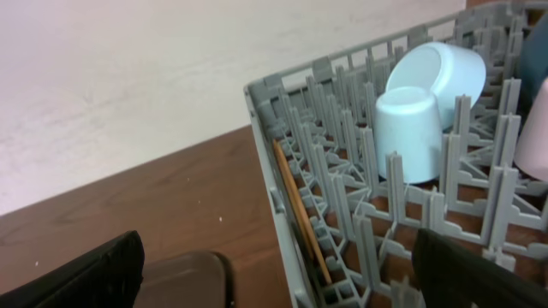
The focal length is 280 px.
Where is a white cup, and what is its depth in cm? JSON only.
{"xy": [442, 68], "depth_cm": 31.2}
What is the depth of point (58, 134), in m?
0.528
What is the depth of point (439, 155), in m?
0.283
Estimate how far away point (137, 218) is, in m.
0.430
